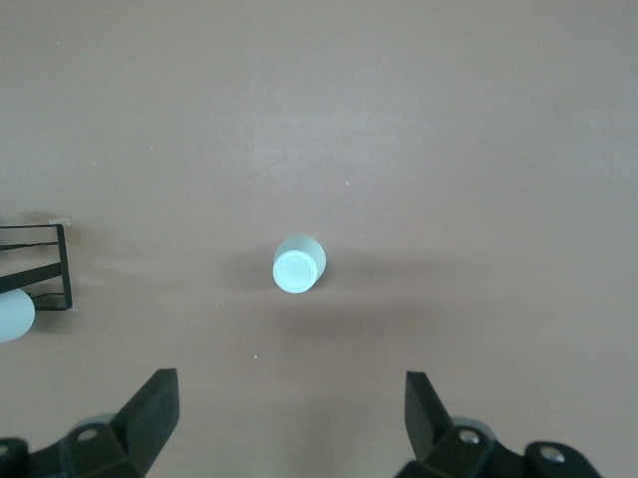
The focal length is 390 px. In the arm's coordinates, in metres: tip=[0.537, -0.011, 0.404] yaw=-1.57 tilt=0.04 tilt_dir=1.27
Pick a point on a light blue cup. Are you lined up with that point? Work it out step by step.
Light blue cup: pixel (300, 256)
Going straight down, the gripper lands at: (320, 255)
Offset right in the picture ≈ -0.024 m
Offset up in the picture ≈ 0.006 m
Picture right, in the arm's axes = (cos(yaw), sin(yaw)) = (cos(-1.57), sin(-1.57)) = (0.001, -1.000)
Picture up, in the arm's axes = (-sin(yaw), cos(yaw)) = (1.000, 0.001)
Move = offset right × picture right + offset up × picture up = -0.024 × (0.001, -1.000) + 0.006 × (1.000, 0.001) = (0.006, 0.024) m
Goal = tip + move = (0.537, -0.011) + (0.006, 0.024) = (0.543, 0.013) m
Distance to move = √(0.006² + 0.024²) = 0.025 m
Lined up (within 0.02 m)? 0.025 ≥ 0.02, so no
